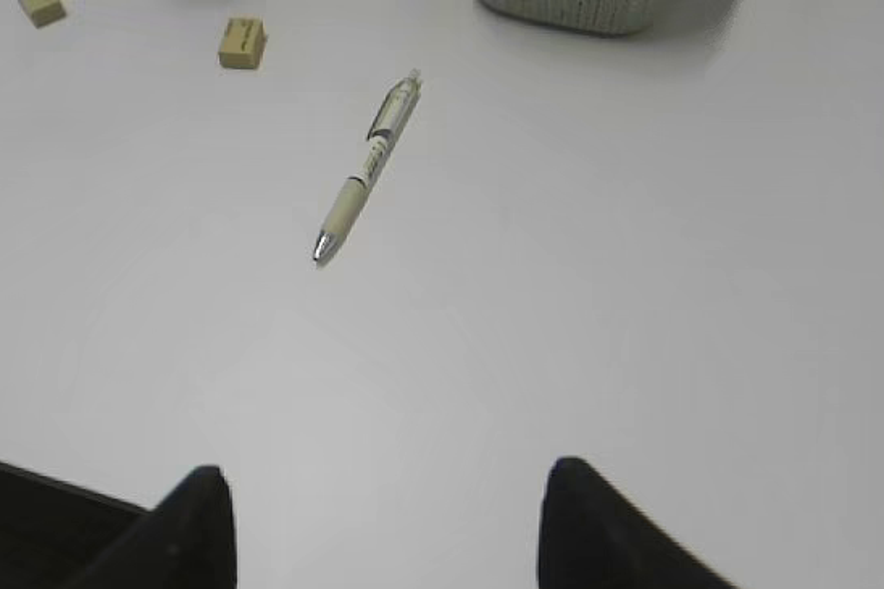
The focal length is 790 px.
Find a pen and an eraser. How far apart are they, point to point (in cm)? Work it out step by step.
Pen: pixel (404, 96), depth ≈ 45.3 cm
Eraser: pixel (242, 44), depth ≈ 47.5 cm
Gap across the image ≈ 10.3 cm
Depth gap = 47.5 - 45.3 = 2.2 cm
Total distance = sqrt(gap across the image^2 + depth gap^2) = sqrt(10.3^2 + 2.2^2) = 10.5 cm
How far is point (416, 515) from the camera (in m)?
0.34
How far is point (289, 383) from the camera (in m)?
0.37
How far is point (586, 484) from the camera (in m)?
0.11
